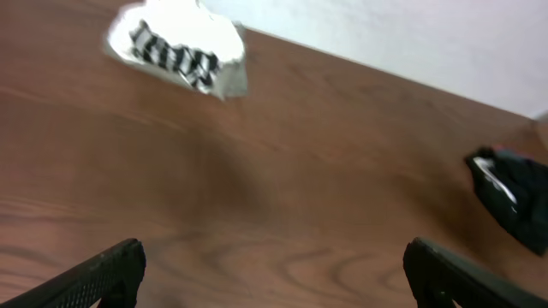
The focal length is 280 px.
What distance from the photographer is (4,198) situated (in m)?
0.376

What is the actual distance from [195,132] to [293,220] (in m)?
0.241

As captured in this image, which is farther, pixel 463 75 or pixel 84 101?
pixel 463 75

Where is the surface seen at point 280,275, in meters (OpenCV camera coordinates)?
(0.006, 0.194, 0.442)

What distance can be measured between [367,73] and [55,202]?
2.465 feet

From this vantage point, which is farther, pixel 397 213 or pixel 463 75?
pixel 463 75

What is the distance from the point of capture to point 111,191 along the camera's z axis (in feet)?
1.388

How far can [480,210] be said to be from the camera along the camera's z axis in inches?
25.85

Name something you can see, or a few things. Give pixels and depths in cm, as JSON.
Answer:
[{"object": "white T-shirt", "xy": [178, 44], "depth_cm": 49.9}, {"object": "pale wall", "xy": [411, 33], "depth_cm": 69.9}]

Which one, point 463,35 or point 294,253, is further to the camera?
point 463,35

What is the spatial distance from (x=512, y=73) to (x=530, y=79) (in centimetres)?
7.1

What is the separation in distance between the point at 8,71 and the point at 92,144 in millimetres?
194

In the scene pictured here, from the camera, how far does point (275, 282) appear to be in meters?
0.435

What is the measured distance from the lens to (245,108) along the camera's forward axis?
1.907 feet

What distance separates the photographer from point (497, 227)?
0.647 m

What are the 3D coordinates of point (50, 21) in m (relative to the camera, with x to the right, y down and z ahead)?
(-0.437, -0.257, 0.533)

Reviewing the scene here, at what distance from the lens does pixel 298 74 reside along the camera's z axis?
2.249 feet

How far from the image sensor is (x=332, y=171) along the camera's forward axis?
573mm
